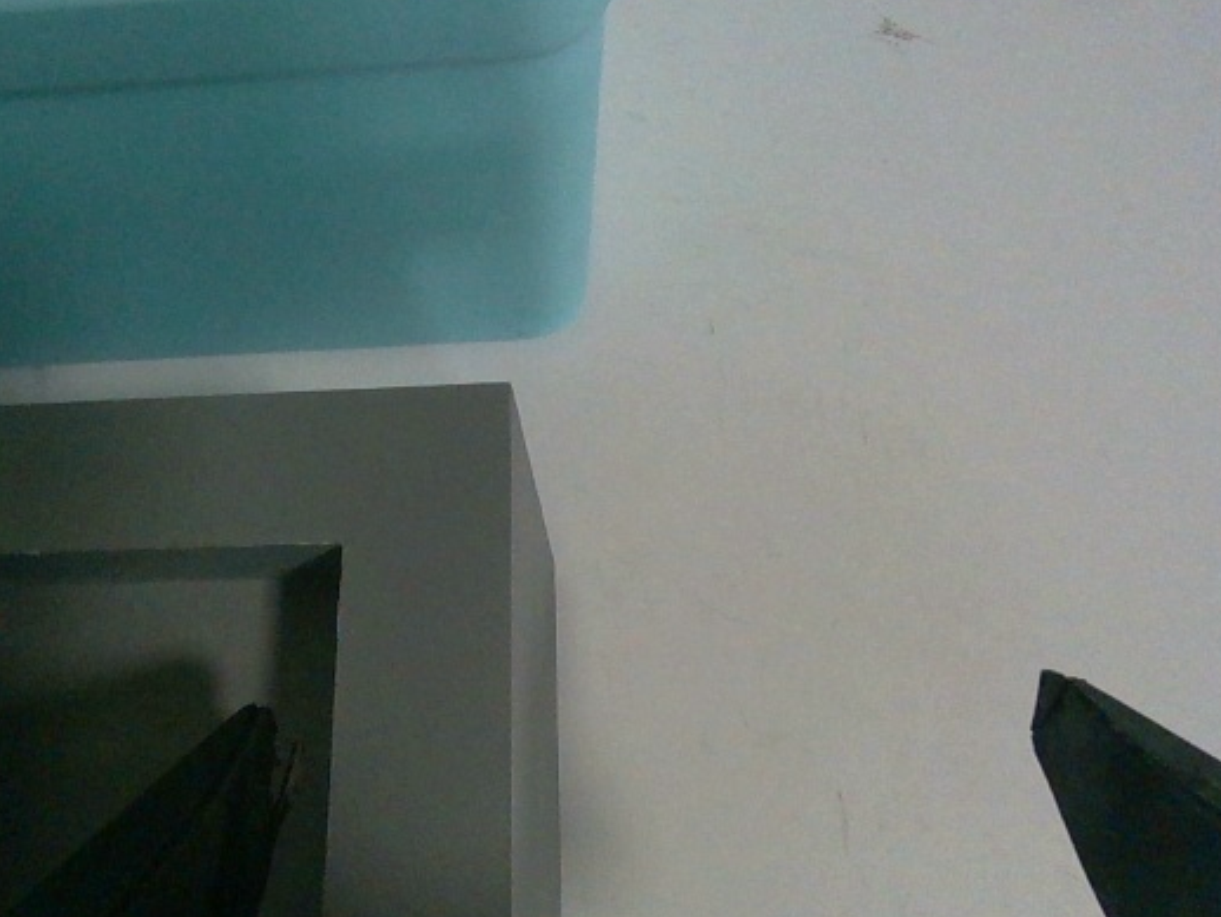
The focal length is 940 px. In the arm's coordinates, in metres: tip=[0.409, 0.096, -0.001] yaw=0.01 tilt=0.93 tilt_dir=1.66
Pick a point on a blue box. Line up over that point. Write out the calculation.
Blue box: at (86, 140)
Spot straight below the gripper: (620, 798)
Gap right in the picture ≈ -0.075 m
Gap up in the picture ≈ 0.082 m
Picture right, in the arm's axes = (cos(yaw), sin(yaw)) = (cos(0.01), sin(0.01)) = (1.000, 0.010)
Picture up, in the arm's axes = (-sin(yaw), cos(yaw)) = (-0.010, 1.000)
Move = gap right × picture right + gap up × picture up = -0.075 × (1.000, 0.010) + 0.082 × (-0.010, 1.000) = (-0.076, 0.081) m
New position = tip + move = (0.409, 0.096) + (-0.076, 0.081) = (0.333, 0.177) m
Length of the move = √((-0.076)² + 0.081²) = 0.111 m
Already lined up (within 0.02 m)? 0.111 ≥ 0.02, so no
